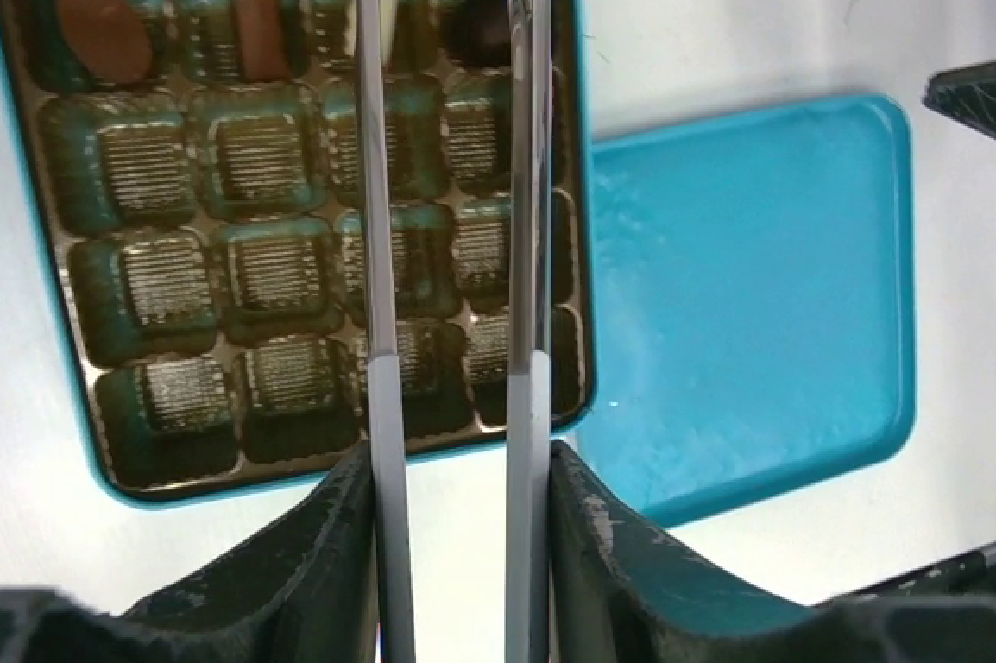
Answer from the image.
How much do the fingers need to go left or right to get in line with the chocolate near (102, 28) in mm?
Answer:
Left: 116 millimetres.
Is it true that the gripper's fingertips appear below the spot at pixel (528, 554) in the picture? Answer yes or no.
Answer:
No.
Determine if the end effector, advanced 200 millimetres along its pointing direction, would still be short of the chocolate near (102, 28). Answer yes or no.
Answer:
No.
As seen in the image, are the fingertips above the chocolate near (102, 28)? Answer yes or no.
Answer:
No.
